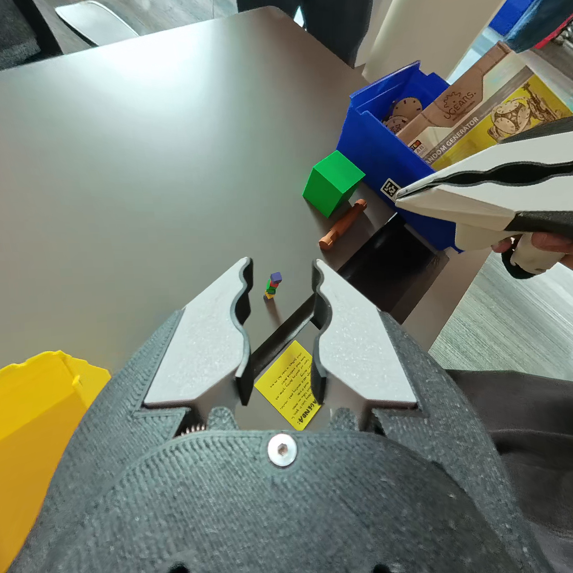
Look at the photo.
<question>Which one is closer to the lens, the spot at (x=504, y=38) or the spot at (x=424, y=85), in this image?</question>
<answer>the spot at (x=424, y=85)</answer>
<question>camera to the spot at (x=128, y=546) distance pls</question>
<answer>approximately 1.5 inches</answer>
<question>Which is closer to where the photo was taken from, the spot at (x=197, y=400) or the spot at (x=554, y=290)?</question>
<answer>the spot at (x=197, y=400)</answer>
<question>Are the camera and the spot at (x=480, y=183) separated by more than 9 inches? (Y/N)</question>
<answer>N</answer>
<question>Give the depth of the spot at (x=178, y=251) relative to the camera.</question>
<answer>approximately 13.0 inches</answer>
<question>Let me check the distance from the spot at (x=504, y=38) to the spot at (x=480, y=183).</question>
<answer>approximately 162.1 inches</answer>
